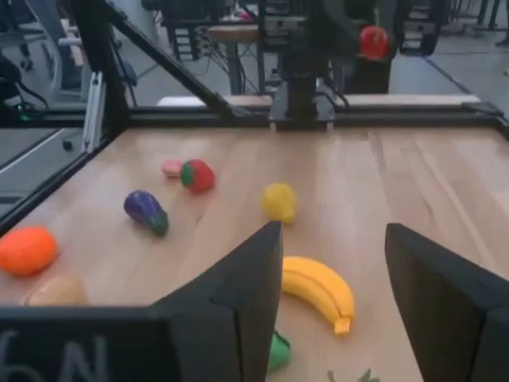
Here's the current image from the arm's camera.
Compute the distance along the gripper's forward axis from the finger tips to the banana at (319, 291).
153 mm or so.
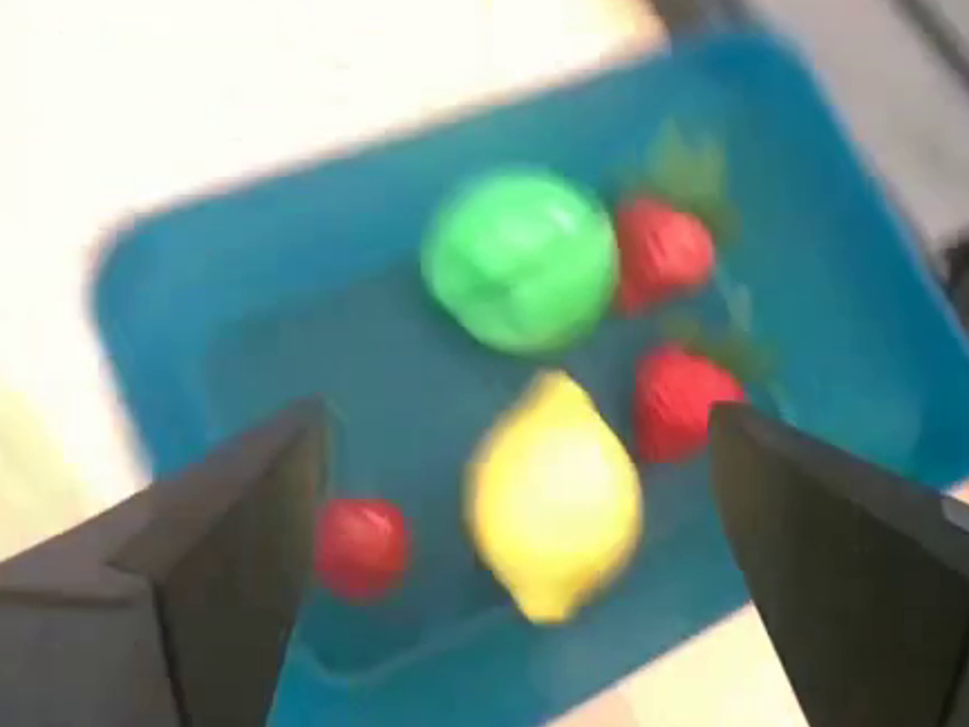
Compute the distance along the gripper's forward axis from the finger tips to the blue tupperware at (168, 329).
84 mm or so.
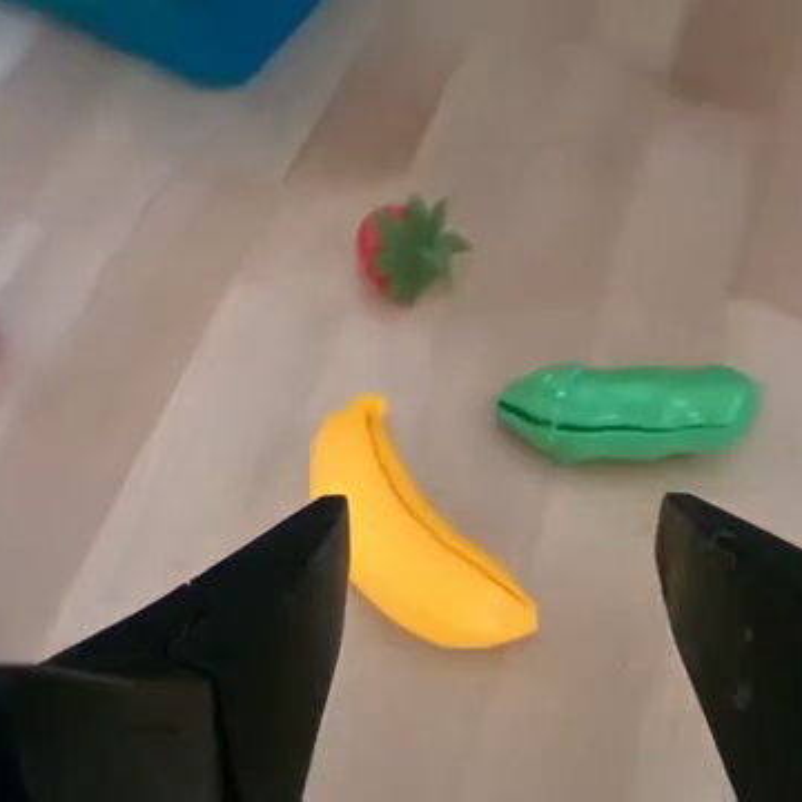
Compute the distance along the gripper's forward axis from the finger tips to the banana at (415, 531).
88 mm or so.
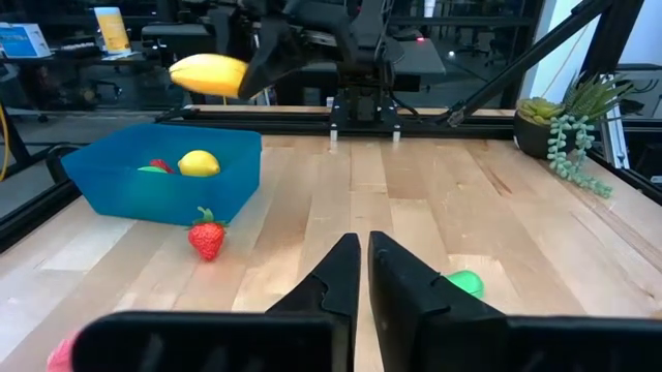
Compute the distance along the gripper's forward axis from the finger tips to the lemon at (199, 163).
292 mm or so.
